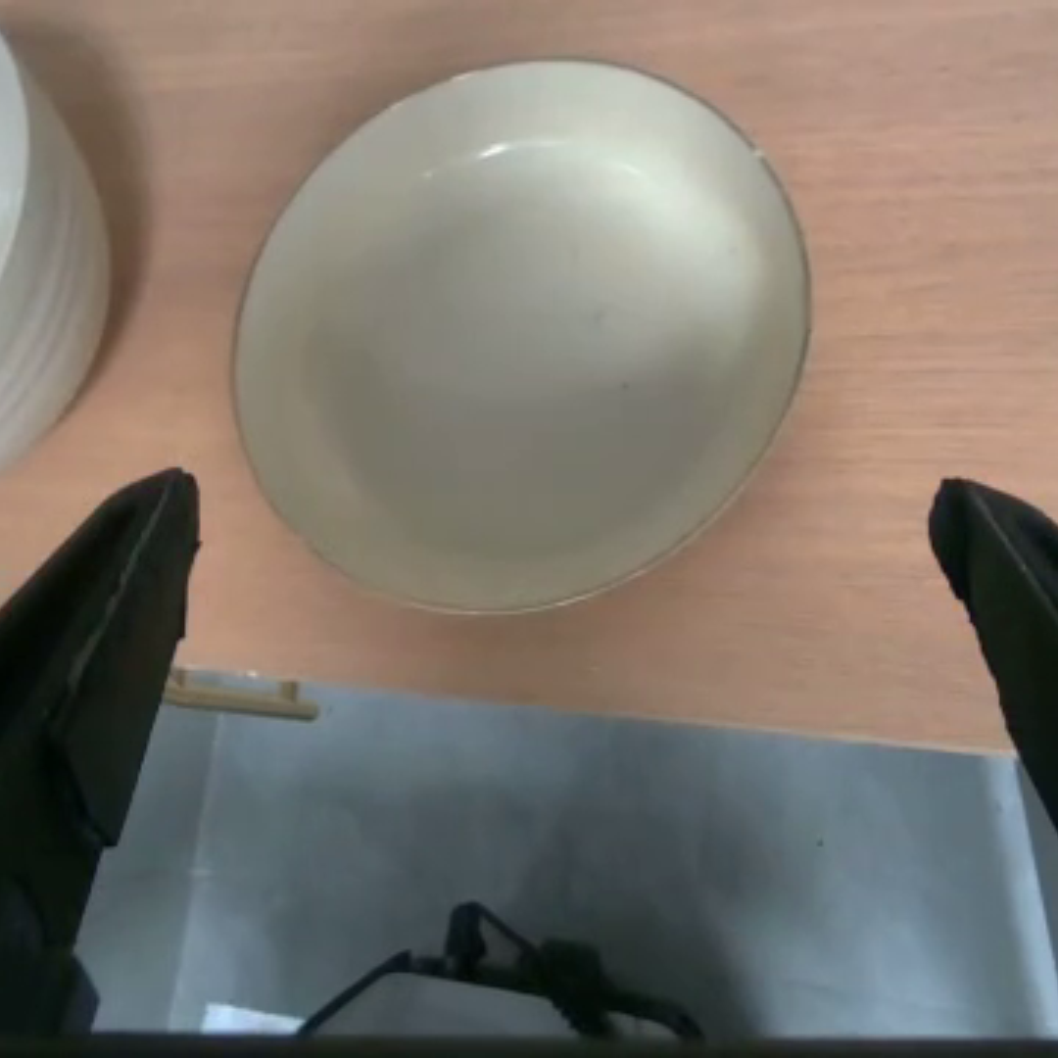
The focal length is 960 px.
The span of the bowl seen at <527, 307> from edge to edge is 154 millimeters.
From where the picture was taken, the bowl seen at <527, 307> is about 276 millimeters away.
